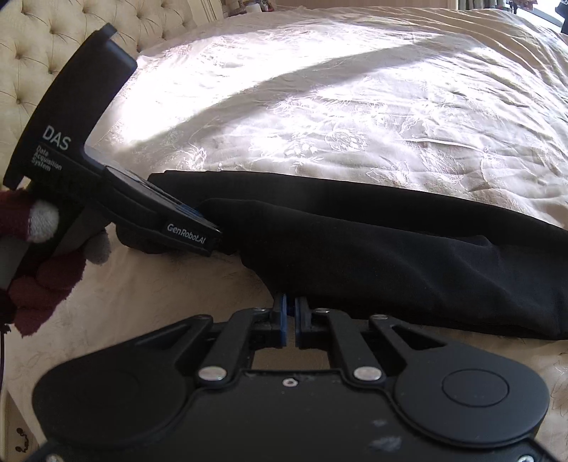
1. How far back from the lens is pixel [134, 327]?
[A] 0.24m [B] 0.13m [C] 0.07m
A
2. Check if pixel [103, 379] is closer to camera than pixel [420, 31].
[A] No [B] Yes
B
3. For this image, determine the depth of pixel [233, 45].
[A] 0.69m [B] 1.32m
A
4. Say whether pixel [386, 146] sits closer to the lens than pixel [176, 93] does.
[A] No [B] Yes
B
5. Estimate the camera's range to pixel [463, 93].
[A] 0.16m [B] 0.07m [C] 0.35m [D] 0.76m
C
6. Judging from the image, how far is pixel [176, 93] from pixel [134, 327]?
[A] 0.98m [B] 0.58m
B
